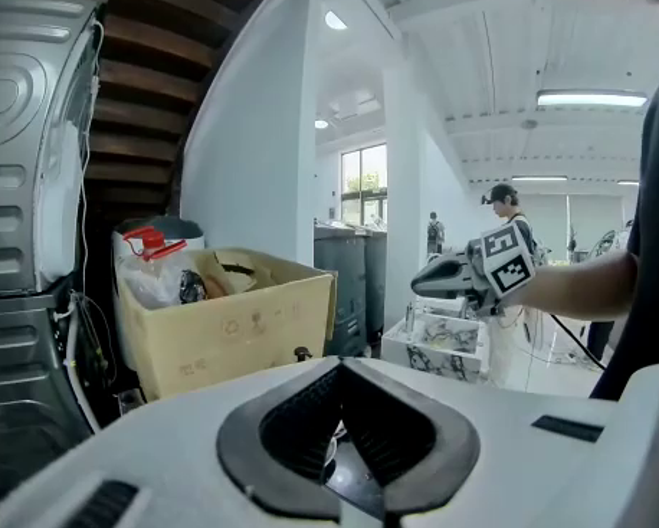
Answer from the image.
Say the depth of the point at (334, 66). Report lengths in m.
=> 1.925 metres.
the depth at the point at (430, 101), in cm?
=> 195.9 centimetres.
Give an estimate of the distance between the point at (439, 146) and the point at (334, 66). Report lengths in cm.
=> 177.0 centimetres.
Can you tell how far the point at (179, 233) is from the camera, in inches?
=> 43.1 inches.
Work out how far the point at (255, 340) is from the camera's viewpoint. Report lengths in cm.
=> 49.1 centimetres.
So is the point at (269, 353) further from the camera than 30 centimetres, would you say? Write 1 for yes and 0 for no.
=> 1
